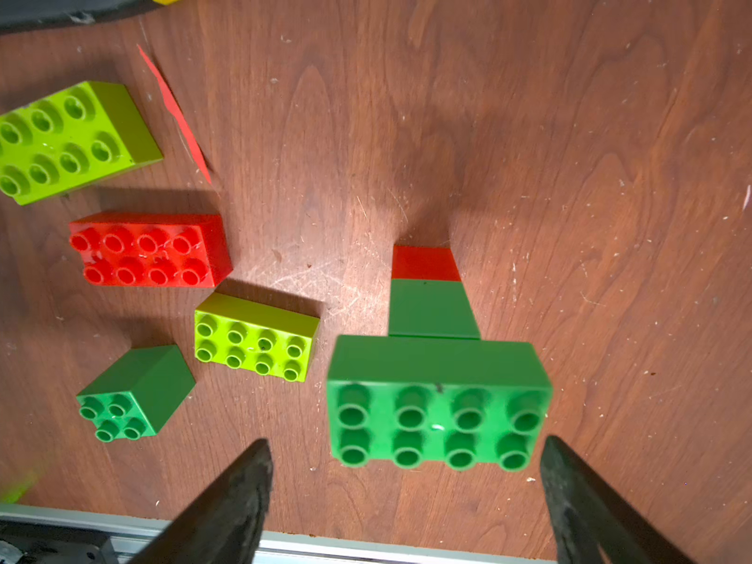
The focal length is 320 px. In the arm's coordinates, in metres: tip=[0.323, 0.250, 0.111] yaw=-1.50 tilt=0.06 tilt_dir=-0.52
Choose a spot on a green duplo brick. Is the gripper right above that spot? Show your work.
Green duplo brick: at (436, 391)
Going straight down, the gripper lands at: (410, 456)
Error right in the image ≈ 0.007 m
Error up in the image ≈ 0.027 m
Image right, in the arm's axes = (cos(yaw), sin(yaw)) = (cos(-1.50), sin(-1.50)) = (0.071, -0.997)
Image up, in the arm's axes = (-sin(yaw), cos(yaw)) = (0.997, 0.071)
Move = error right × image right + error up × image up = 0.007 × (0.071, -0.997) + 0.027 × (0.997, 0.071) = (0.027, -0.005) m
Target = tip + move = (0.323, 0.250) + (0.027, -0.005) = (0.350, 0.245) m
Distance to move = √(0.027² + (-0.005)²) = 0.027 m
Lined up (within 0.02 m)? 0.027 ≥ 0.02, so no
